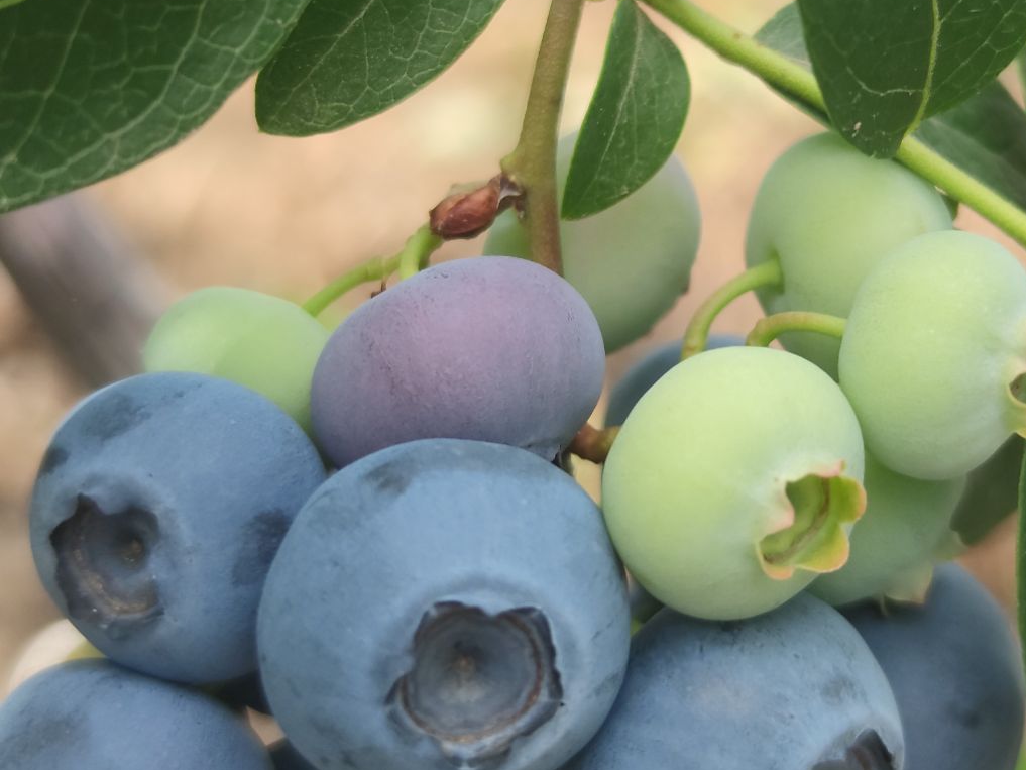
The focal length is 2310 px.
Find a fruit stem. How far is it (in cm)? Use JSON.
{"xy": [558, 66], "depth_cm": 11.9}
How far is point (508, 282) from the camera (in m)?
0.109
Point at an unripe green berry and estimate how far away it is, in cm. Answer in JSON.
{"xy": [736, 483], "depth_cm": 10.1}
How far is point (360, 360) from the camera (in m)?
0.107
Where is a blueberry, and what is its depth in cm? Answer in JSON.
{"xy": [443, 625], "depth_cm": 9.8}
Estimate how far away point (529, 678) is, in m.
0.100
